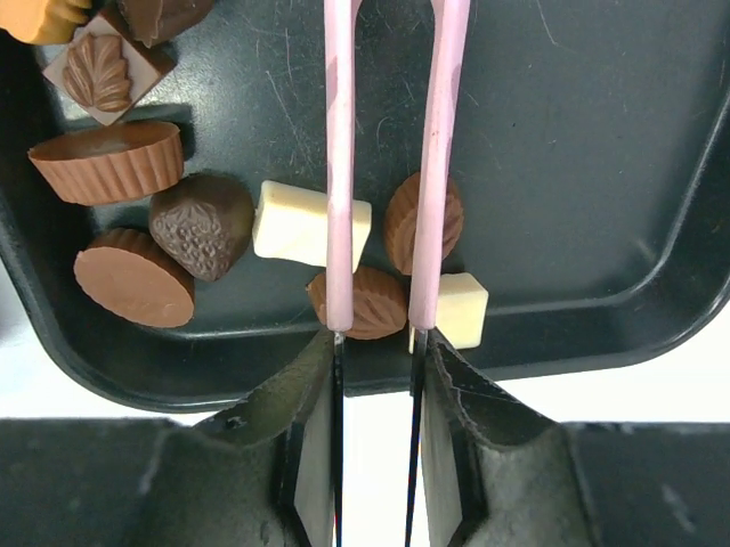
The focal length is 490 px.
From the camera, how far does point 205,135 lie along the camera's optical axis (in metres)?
0.15

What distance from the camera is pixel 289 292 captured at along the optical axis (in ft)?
0.59

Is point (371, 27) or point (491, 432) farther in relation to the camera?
point (371, 27)

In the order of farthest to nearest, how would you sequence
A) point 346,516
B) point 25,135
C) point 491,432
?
point 346,516, point 25,135, point 491,432

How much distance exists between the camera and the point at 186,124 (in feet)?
0.47

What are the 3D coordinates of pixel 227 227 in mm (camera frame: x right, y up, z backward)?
(-40, 14, -147)

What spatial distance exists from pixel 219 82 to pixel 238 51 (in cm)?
1.0

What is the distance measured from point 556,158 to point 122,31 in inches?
5.24

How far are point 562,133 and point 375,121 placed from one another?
64mm

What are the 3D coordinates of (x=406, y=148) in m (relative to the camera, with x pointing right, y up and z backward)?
(0.013, 0.040, -0.157)

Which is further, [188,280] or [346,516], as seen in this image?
[346,516]

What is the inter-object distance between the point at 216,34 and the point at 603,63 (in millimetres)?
116

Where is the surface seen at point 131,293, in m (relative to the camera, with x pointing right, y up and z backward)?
(-0.071, -0.006, -0.152)

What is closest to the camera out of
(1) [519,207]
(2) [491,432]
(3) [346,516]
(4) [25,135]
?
(2) [491,432]

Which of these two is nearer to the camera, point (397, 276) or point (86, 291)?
point (86, 291)

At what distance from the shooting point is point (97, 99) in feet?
0.40

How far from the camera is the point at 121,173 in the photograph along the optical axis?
0.13 metres

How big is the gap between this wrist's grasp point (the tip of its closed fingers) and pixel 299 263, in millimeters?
43

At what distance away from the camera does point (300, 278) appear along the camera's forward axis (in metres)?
0.18

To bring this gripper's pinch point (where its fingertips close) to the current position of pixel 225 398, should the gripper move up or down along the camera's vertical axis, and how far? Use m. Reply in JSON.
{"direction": "down", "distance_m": 0.026}

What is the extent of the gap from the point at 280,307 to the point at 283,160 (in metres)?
0.06

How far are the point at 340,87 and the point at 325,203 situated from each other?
0.167ft

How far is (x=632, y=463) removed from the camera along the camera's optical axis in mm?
32

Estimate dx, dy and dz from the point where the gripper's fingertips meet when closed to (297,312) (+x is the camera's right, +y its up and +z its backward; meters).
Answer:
(-0.030, 0.002, -0.037)

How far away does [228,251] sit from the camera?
0.15 m

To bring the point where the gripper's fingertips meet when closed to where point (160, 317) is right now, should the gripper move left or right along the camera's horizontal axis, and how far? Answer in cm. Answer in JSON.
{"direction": "left", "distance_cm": 7.0}

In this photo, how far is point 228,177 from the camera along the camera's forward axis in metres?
0.15
